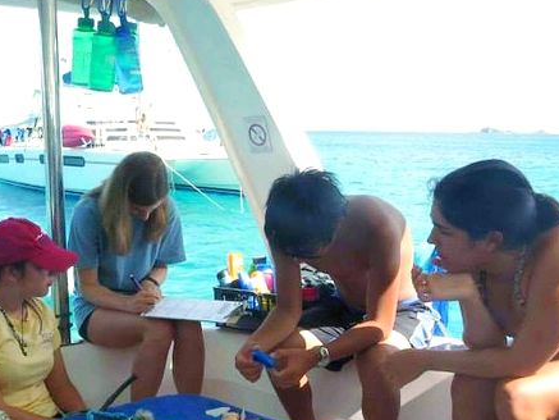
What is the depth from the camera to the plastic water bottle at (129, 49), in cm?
308.4
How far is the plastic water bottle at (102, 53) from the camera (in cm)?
305.7
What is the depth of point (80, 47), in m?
3.041
